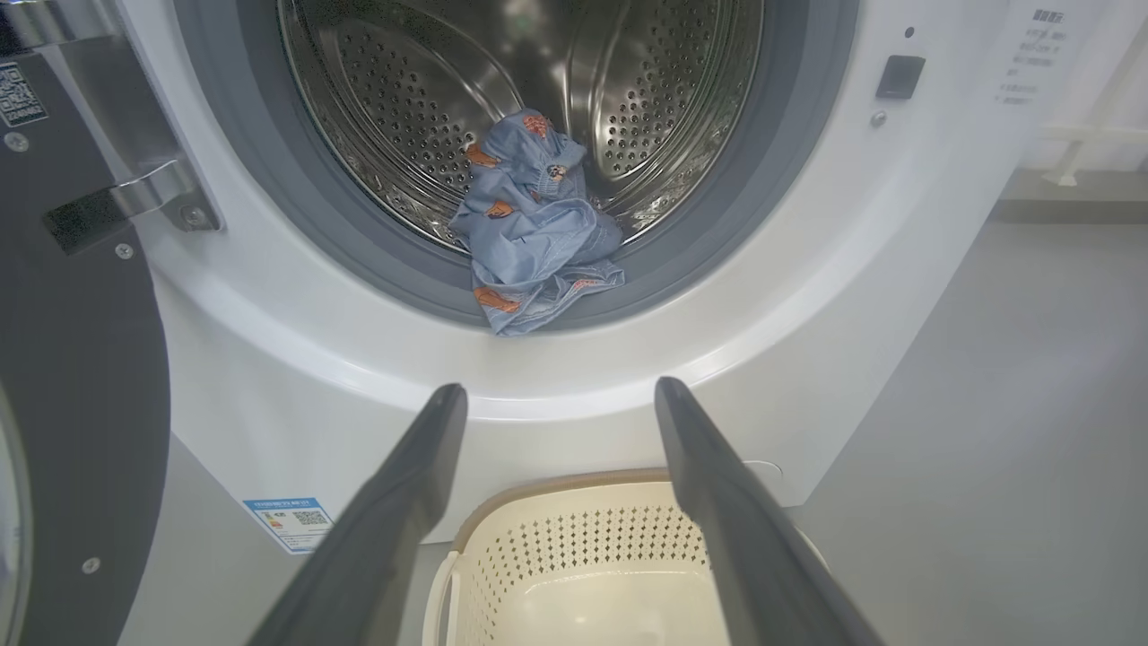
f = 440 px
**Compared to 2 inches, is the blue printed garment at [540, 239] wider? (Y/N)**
Y

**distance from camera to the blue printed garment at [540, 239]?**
The camera is 0.299 meters from the blue printed garment at [540, 239].

